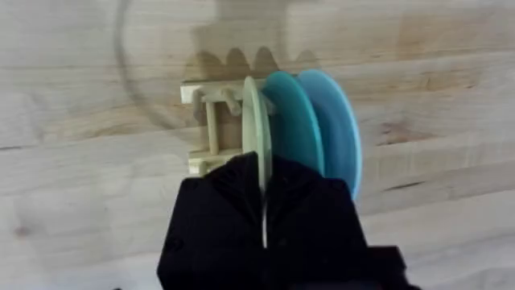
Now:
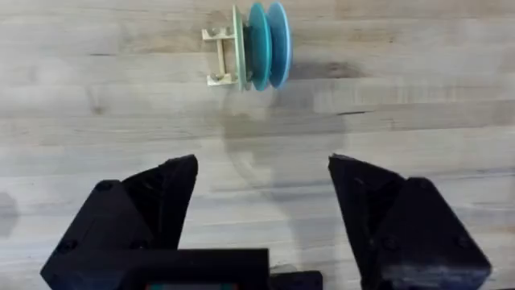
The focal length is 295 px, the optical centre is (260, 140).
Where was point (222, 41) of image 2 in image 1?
[216, 106]
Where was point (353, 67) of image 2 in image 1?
[413, 127]
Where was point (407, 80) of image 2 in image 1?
[480, 138]
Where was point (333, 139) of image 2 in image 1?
[374, 220]
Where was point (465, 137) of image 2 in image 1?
out of view
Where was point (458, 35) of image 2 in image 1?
out of view
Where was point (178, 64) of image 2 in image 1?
[146, 149]
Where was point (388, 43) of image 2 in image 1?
[465, 89]
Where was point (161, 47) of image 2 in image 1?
[113, 127]
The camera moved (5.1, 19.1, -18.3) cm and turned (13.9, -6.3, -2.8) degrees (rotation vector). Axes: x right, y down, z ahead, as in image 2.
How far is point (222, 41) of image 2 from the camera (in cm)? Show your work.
Same point in image 1: (216, 106)
Lens distortion: small
With the camera's turn undone = (216, 106) rotated by (-13.9, 6.3, 2.8) degrees = (249, 177)
Shift in y = 177 − 41 = 136 px
Pixels from centre = 177 − 140 = 37 px
Depth = (focal length × move down − pixels from centre × move ahead) / shift = (295 × 19.1 − 37 × (-18.3)) / 136 = (5634.5 − (-677.1)) / 136 = 6311.6 / 136 = 46.4 cm
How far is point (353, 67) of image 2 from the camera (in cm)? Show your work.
Same point in image 1: (413, 127)
Lens distortion: small
With the camera's turn undone = (413, 127) rotated by (-13.9, 6.3, 2.8) degrees = (460, 210)
Shift in y = 210 − 67 = 143 px
Pixels from centre = 210 − 140 = 70 px
Depth = (focal length × move down − pixels from centre × move ahead) / shift = (295 × 19.1 − 70 × (-18.3)) / 143 = (5634.5 − (-1281)) / 143 = 6915.5 / 143 = 48.4 cm
